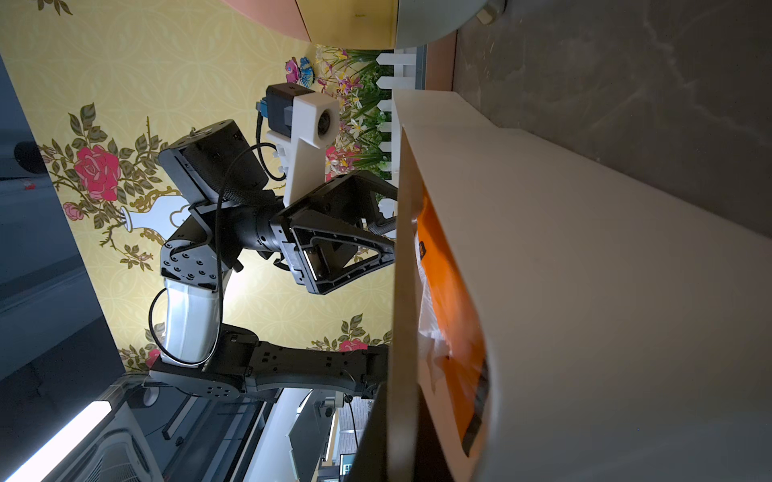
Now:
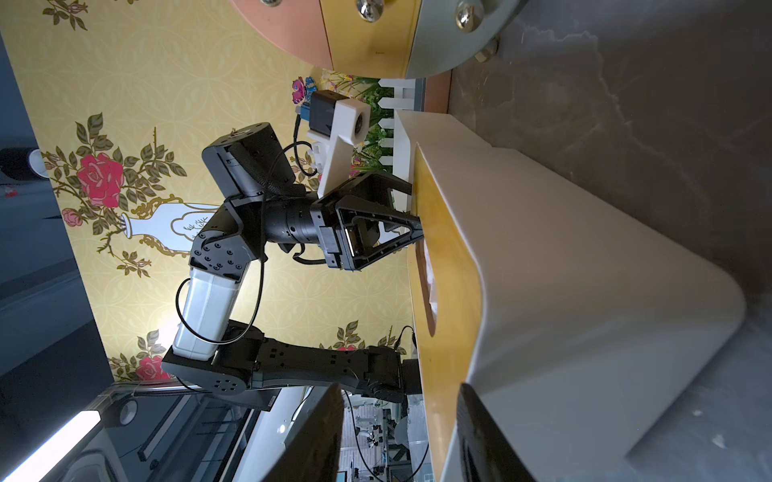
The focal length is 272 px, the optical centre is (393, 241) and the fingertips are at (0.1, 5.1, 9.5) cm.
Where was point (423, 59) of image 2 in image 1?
[413, 28]
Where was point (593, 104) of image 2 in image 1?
[632, 62]
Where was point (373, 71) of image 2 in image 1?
[362, 44]
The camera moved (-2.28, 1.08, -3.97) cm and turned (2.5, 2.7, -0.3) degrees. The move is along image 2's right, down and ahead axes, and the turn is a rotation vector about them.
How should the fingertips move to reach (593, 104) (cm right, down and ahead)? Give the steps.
Same point in image 1: (632, 62)
Lens distortion: small
Corrected for the turn = (632, 62) rotated by (-2.5, -2.7, 0.3) degrees = (605, 86)
Shift in y = 86 − 104 = -18 px
Pixels from centre = 86 − 241 = -155 px
Depth = (focal length × move down − pixels from centre × move ahead) ÷ shift = (272 × 1.08 − (-155) × (-3.97)) ÷ (-18) = (293.76 − 615.35) ÷ (-18) = -321.59 ÷ (-18) = 17.9 cm
Right of the camera ≈ 13.2 cm
Down from the camera ≈ -8.4 cm
Offset = (right, down, depth) − fingertips = (13.2, -8.4, 17.9) − (0.1, 5.1, 9.5) = (13.1, -13.5, 8.4) cm
Between the fingers? no
